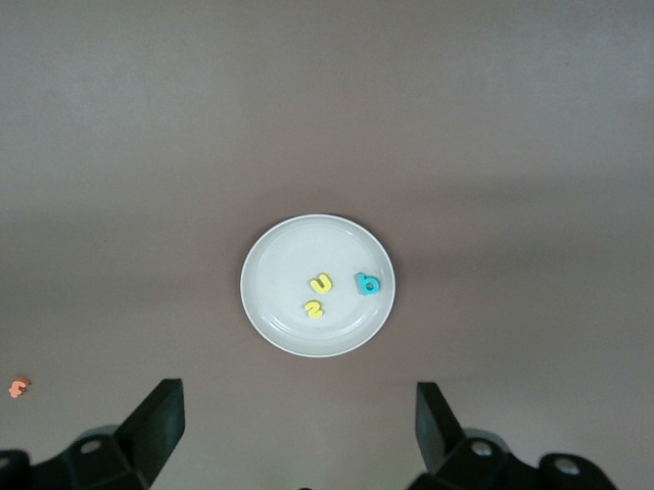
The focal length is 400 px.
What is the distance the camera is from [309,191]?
0.496m

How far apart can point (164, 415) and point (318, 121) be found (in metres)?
0.399

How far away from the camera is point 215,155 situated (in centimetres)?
48.1

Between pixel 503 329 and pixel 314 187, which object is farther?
pixel 503 329

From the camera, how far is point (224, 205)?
1.639 ft

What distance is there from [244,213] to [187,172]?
3.38 inches

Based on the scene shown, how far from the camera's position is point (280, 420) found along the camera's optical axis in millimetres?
595

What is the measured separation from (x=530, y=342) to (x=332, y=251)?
315 millimetres

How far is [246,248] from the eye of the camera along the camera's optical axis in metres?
0.516

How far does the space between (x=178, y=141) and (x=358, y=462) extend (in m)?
0.541

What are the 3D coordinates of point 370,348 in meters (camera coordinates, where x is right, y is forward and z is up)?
(0.058, 0.561, -0.145)

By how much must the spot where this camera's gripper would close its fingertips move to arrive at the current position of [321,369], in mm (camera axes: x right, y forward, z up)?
(-1, 406, -117)

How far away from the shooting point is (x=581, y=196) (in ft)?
1.643

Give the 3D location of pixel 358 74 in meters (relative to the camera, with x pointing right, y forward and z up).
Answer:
(0.033, 0.456, 0.200)

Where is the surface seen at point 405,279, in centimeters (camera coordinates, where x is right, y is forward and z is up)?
(10.1, 53.1, -4.4)

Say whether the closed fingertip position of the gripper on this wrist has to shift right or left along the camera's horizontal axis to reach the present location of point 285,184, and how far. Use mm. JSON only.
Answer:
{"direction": "left", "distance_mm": 44}

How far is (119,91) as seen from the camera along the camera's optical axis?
45.8cm

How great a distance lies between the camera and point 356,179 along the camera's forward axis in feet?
1.613

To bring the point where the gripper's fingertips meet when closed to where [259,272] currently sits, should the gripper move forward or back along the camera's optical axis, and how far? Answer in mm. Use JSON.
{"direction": "forward", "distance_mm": 353}

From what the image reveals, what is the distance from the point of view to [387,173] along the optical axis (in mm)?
490

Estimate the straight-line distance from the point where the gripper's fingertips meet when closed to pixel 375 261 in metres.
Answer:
0.362

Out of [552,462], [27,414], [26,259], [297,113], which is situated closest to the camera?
[552,462]

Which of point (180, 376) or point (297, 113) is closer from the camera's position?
point (297, 113)

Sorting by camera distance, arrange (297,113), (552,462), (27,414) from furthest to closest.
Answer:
(27,414)
(297,113)
(552,462)

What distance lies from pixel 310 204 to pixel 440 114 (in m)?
0.191

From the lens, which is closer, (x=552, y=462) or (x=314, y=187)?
(x=552, y=462)

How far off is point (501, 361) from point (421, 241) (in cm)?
22.3
